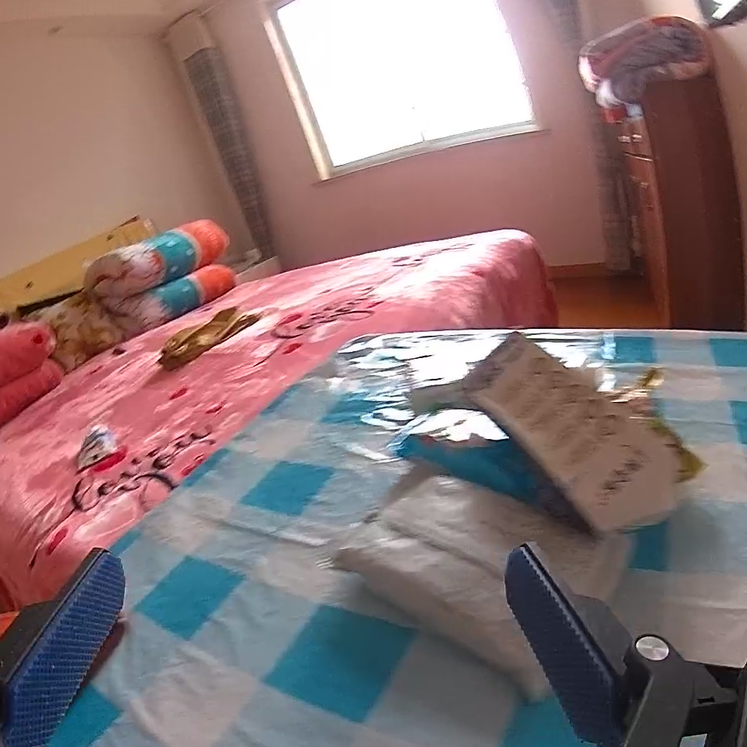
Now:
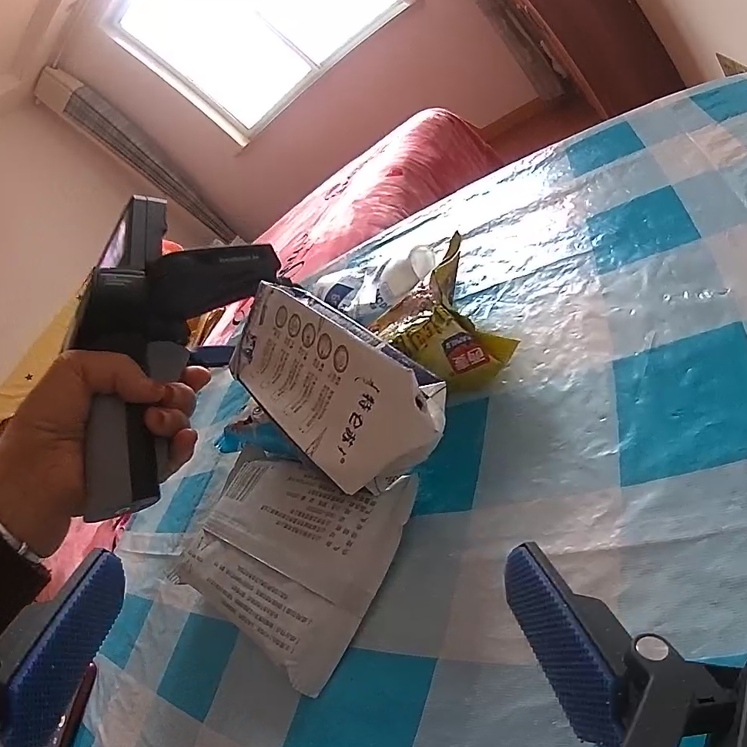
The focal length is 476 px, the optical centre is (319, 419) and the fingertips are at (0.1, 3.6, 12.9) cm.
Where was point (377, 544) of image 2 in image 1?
[597, 580]
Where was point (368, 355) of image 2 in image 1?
[637, 430]
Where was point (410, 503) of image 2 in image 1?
[624, 555]
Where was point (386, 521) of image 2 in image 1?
[603, 564]
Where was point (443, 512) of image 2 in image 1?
[642, 569]
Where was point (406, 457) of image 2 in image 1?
[649, 518]
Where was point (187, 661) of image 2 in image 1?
[325, 657]
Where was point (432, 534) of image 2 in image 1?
[637, 582]
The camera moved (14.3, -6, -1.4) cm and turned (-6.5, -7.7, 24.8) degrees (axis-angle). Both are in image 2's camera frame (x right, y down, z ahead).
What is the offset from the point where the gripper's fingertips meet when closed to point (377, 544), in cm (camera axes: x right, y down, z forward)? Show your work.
Match in image 1: (597, 580)
Lens distortion: too large to triangulate
Depth by eye ~ 17.5 cm
Right of the camera ~ 2.2 cm
Down from the camera ~ 4.8 cm
From the fingertips = (right, down, depth) - fingertips = (2.2, 4.8, 17.5) - (0.1, 3.6, 12.9) = (2.1, 1.2, 4.6) cm
Between the fingers? no
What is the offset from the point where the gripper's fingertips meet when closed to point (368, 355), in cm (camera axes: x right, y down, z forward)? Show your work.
Match in image 1: (637, 430)
Lens distortion: too large to triangulate
Depth by eye ~ 17.9 cm
Right of the camera = (x - centre x) * depth / focal length = (368 - 319) * 17.9 / 476 = 1.8 cm
Down from the camera = (y - centre y) * depth / focal length = (355 - 419) * 17.9 / 476 = -2.4 cm
From the fingertips = (right, down, depth) - fingertips = (1.8, -2.4, 17.9) - (0.1, 3.6, 12.9) = (1.7, -6.0, 5.0) cm
Between the fingers? no
